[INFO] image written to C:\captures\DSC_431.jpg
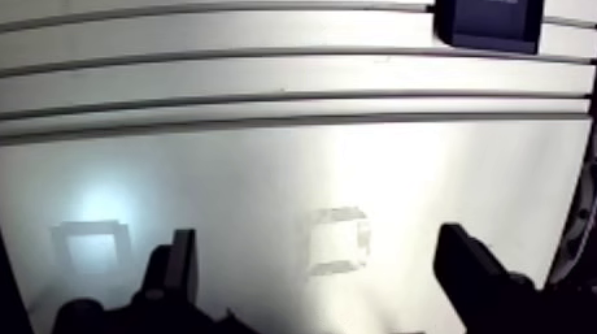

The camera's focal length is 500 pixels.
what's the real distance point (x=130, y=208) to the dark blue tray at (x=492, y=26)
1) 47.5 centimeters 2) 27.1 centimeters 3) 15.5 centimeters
1
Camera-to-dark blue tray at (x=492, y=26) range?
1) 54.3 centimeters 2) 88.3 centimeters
1
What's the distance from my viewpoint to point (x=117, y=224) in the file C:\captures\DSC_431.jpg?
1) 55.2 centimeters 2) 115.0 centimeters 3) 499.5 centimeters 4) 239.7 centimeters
1
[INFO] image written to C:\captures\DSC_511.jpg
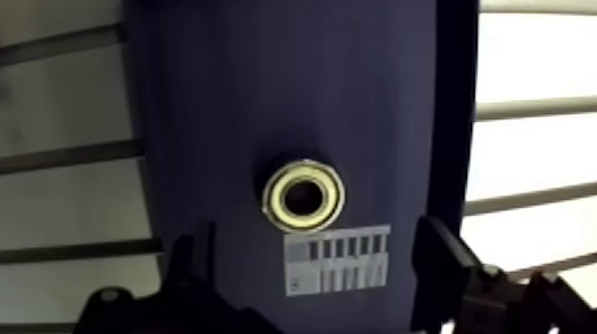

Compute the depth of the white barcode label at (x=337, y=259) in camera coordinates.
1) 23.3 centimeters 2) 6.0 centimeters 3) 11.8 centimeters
1
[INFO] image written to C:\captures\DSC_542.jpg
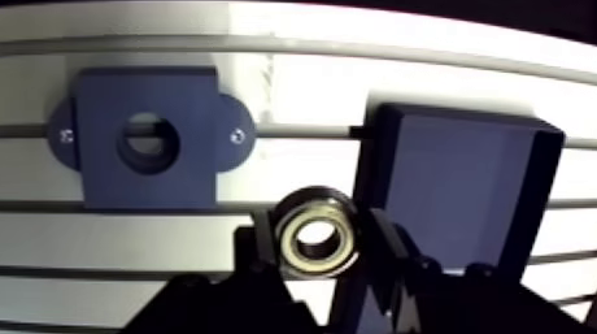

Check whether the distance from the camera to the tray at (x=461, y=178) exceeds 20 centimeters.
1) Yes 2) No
1
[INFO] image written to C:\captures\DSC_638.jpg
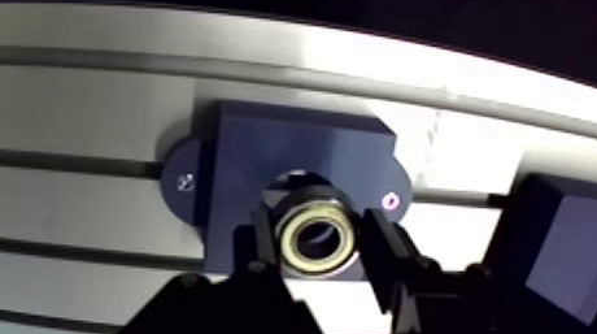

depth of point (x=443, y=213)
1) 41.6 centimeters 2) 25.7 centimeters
2
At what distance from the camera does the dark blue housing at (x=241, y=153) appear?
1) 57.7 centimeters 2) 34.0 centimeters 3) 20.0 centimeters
3
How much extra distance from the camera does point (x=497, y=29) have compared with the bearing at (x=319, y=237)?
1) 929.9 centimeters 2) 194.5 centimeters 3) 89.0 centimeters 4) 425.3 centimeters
3
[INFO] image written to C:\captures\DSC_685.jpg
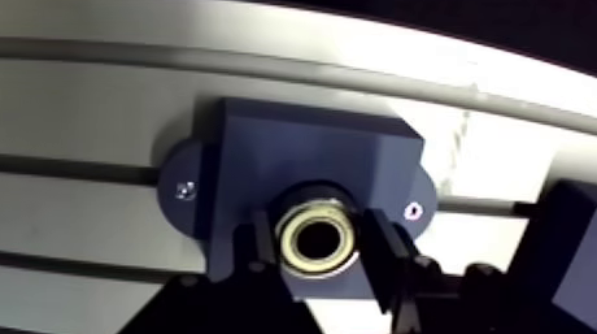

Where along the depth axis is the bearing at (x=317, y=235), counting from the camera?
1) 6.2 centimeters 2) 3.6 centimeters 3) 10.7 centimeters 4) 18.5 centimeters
4
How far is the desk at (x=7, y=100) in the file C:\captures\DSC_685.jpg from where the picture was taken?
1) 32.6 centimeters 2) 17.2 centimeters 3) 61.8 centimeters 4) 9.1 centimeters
2
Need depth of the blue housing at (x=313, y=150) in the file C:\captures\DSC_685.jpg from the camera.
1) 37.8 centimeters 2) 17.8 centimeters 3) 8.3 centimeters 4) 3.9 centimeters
2
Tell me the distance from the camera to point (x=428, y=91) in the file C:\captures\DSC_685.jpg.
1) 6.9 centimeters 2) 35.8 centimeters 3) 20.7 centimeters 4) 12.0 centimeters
3
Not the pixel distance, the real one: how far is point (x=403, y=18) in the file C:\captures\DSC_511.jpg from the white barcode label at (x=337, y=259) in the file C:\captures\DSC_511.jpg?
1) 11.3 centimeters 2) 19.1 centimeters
1
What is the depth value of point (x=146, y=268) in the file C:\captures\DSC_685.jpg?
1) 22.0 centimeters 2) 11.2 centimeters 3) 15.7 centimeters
1
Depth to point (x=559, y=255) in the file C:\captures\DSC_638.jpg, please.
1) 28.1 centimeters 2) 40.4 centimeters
1
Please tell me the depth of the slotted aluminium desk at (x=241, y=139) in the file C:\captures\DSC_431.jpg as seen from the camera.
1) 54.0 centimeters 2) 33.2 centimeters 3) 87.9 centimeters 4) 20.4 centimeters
1
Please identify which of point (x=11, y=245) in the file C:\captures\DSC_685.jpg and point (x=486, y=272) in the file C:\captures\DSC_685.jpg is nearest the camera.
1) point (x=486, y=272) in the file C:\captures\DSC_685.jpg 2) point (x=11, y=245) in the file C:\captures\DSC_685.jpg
1
